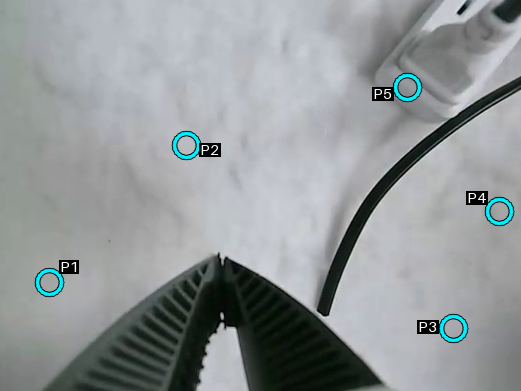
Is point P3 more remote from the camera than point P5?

Yes

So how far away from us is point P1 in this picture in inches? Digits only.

6.7

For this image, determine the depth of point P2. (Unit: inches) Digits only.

6.5

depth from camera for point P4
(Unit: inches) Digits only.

6.4

